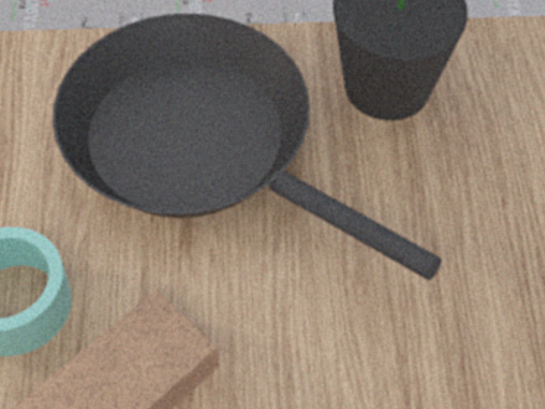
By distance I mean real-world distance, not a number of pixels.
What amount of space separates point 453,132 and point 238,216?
233mm

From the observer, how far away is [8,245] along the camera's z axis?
2.686ft

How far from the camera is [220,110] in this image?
3.083 ft

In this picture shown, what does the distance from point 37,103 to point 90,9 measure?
1149 millimetres

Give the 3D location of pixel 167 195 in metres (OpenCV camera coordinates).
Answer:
(-0.097, -0.008, 0.885)

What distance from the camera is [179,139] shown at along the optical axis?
920mm

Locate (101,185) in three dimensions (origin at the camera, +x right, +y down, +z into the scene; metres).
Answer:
(-0.156, -0.018, 0.871)

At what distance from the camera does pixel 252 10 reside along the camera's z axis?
6.703 feet

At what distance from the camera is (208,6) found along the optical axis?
2.05 metres

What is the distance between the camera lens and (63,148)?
86.5 centimetres

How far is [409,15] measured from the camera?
863mm

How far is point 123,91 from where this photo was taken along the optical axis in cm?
95.2

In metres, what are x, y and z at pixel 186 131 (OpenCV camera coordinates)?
(-0.083, -0.072, 0.926)

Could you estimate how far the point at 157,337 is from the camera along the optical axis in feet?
2.52

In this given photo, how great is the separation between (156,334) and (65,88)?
27.5 cm
